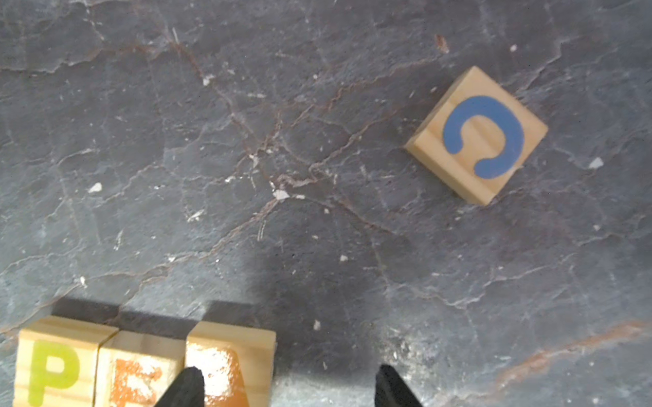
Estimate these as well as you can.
### Give me the depth of point 298,370. Roughly is fine. Write numbers in words.
Thirteen centimetres

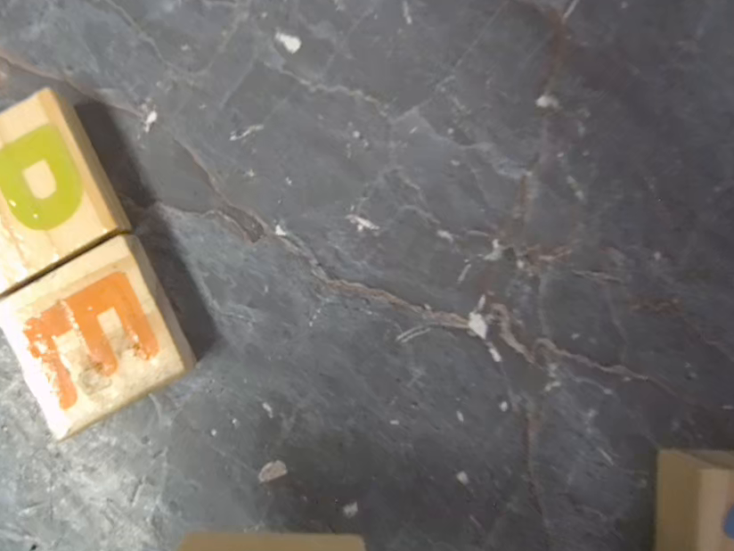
### Give me the depth of point 639,89. Roughly is fine. Write numbers in words.
Fifteen centimetres

